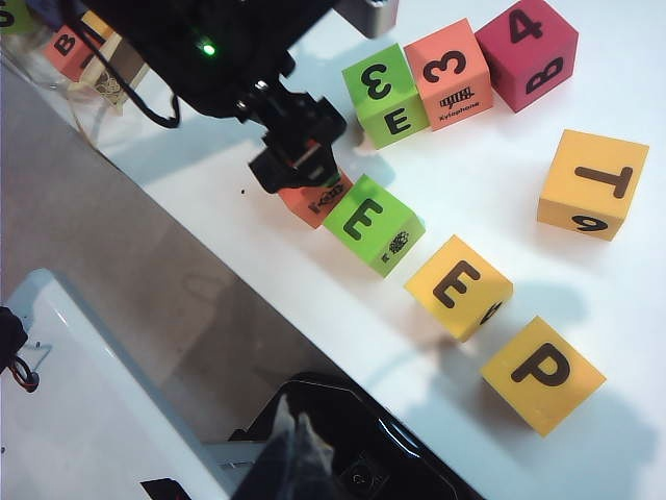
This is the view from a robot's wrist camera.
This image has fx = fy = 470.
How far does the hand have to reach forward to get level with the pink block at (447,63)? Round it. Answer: about 0.31 m
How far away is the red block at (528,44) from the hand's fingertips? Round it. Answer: about 0.33 m
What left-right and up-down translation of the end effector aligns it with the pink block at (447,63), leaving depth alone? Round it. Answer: right by 0.08 m and up by 0.01 m
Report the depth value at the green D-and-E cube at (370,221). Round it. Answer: about 0.34 m
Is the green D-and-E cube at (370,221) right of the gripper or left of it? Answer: right
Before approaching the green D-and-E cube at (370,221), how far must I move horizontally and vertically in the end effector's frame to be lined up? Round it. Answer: right by 0.03 m and down by 0.08 m
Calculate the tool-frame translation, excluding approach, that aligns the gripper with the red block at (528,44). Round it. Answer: right by 0.13 m and up by 0.03 m
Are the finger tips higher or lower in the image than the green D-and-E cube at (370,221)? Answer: lower
